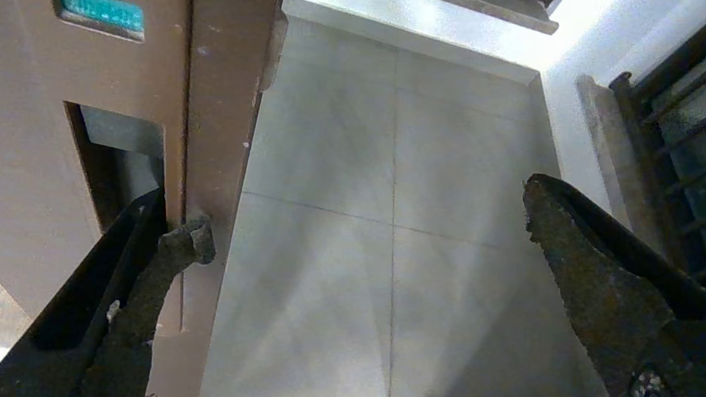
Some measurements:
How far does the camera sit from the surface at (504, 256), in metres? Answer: 1.44 meters
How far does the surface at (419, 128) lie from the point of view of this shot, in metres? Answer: 1.57 meters
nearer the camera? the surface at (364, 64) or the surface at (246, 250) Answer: The surface at (246, 250)
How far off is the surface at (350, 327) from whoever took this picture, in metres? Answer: 1.22 meters
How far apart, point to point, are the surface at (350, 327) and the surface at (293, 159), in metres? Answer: 0.51 meters
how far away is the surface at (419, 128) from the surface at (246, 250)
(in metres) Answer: 0.72 meters
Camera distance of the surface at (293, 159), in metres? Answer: 1.38 meters
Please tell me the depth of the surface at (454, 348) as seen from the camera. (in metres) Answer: 1.28 meters
